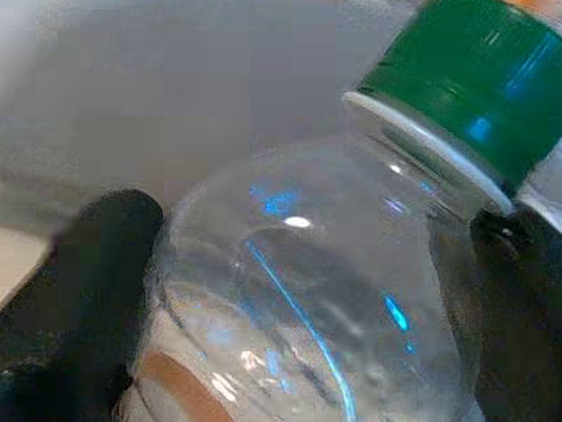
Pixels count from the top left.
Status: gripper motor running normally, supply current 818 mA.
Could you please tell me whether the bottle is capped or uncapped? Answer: It is capped.
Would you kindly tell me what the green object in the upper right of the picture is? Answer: It is a bottle cap.
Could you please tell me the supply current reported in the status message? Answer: The reported supply current is 818 mA.
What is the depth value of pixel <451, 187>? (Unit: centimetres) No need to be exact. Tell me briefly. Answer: Looks like 8 cm.
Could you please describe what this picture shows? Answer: A close-up view shows a clear plastic bottle with a green cap between the dark fingers of a gripper, against a blurry greyish background.
